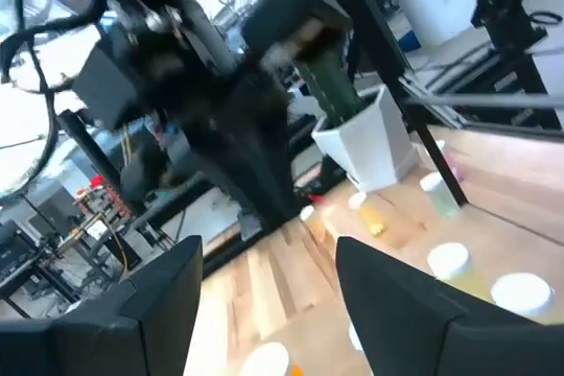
From the lens, the white cap near column 521, row 291 is about 18.6 cm away.
As shown by the wrist cam, the gripper reaches the white cap near column 521, row 291 in aim by moving down.
The sideways correction needed to align the end effector with the white cap near column 521, row 291 is 14.6 cm to the right.
